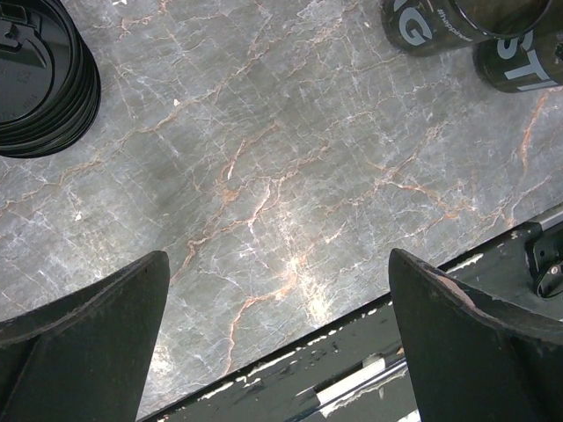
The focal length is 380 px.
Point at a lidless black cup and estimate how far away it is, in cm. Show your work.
Position in the image: (433, 26)
Endpoints: (383, 28), (531, 28)
Size in pixels = 531 - 383 = 148 px
Real size ≈ 10.7 cm
Depth = focal length × real size / size in pixels = 380 × 10.7 / 148 = 27.5 cm
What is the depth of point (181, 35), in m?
0.273
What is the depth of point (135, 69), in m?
0.267
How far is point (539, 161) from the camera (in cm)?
38.1
